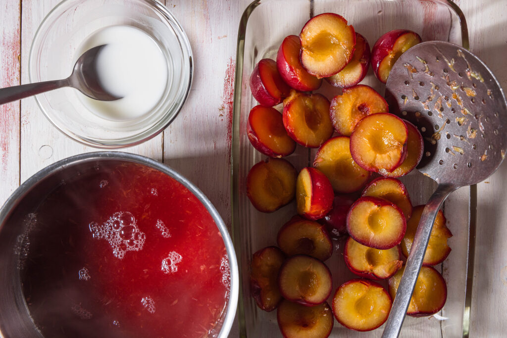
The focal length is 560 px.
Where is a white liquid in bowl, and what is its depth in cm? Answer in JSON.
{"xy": [127, 72], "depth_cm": 41.0}
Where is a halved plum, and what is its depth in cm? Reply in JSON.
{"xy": [266, 277], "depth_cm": 38.7}
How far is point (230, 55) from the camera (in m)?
0.419
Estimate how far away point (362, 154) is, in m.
0.377
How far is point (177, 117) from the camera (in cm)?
42.0
